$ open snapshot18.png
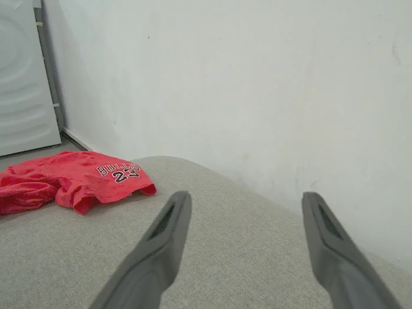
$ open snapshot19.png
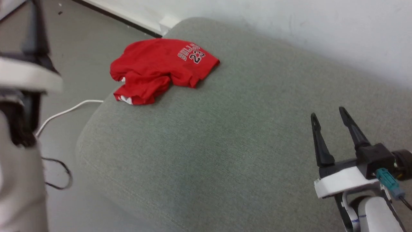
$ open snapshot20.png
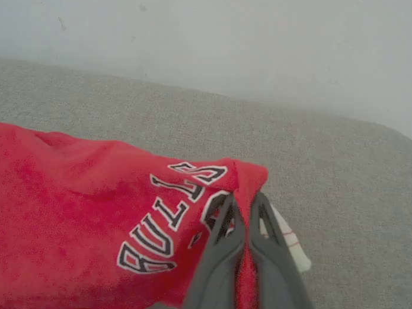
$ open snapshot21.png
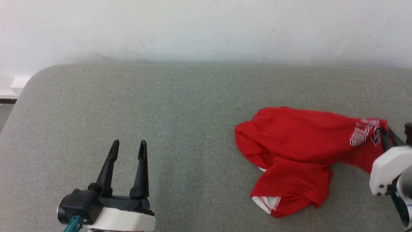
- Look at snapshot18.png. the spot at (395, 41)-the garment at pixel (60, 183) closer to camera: The spot at (395, 41).
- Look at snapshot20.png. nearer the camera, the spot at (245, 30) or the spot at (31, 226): The spot at (31, 226).
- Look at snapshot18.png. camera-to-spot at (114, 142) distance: 1.195 m.
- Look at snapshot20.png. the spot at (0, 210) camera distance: 0.174 m.
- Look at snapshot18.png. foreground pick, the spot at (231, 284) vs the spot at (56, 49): The spot at (231, 284).
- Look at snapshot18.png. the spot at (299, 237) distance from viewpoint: 0.365 m.
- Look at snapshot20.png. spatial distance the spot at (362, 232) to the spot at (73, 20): 0.485 m.
